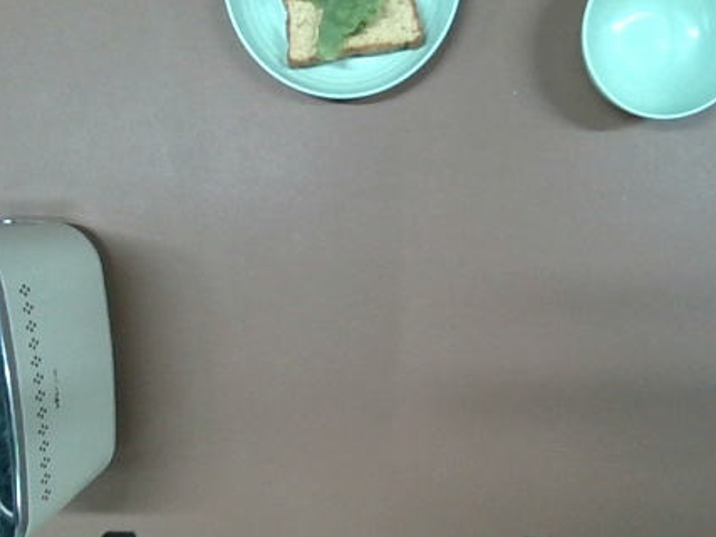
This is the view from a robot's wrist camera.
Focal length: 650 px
> Measure the toaster seen at (10,380) to the point at (451,210), straight line.
38 cm.
> The toaster seen at (10,380) closer than 60 cm to the lens? Yes or no?
Yes.
> the depth at the point at (267,453)?
62 cm.
> Could you estimate how far the point at (331,495) is from the camera?
62 cm.
> How far back from the lens is the point at (594,269)?
59 cm.
> In this picture, how far from the camera is the point at (426,197)?
59 cm.
> Work out how far the point at (451,210) is from the camera's viewpoint.
59 cm.
